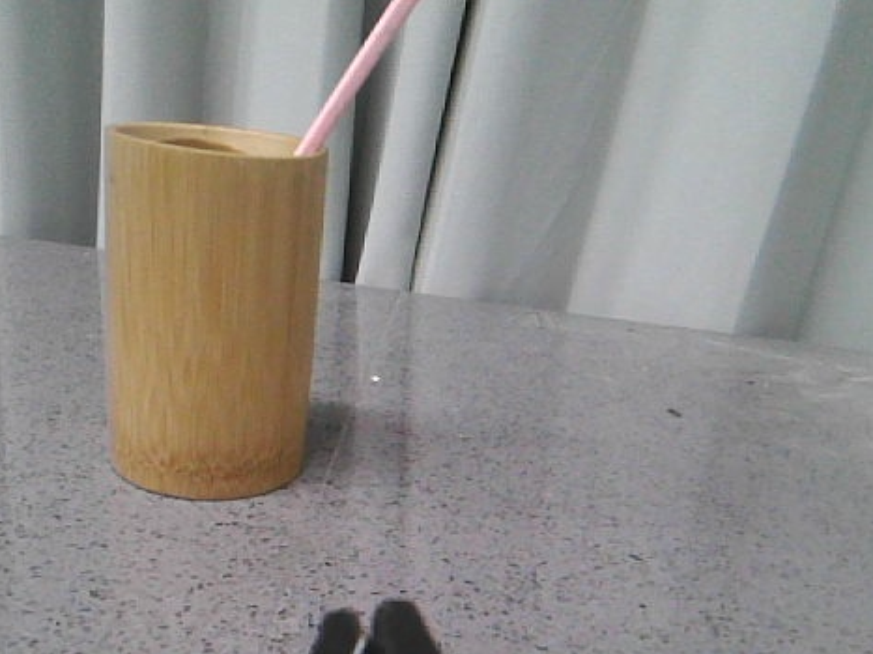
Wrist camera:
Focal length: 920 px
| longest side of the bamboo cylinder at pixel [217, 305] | 5.8 inches |
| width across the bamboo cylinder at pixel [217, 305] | 3.0 inches |
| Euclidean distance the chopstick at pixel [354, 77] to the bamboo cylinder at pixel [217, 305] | 3.8 inches |
